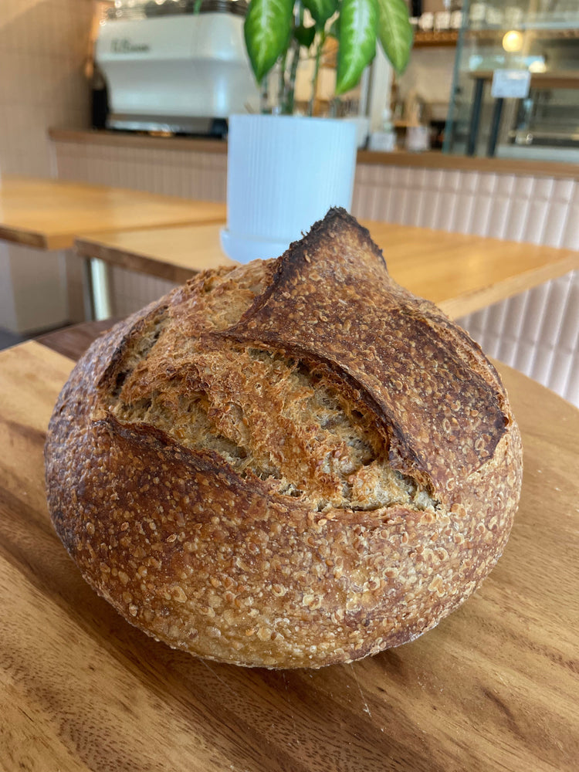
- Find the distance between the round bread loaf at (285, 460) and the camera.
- Its depth is about 42.8 cm.
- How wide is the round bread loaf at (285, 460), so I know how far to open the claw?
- Best guess: 21.0 cm.
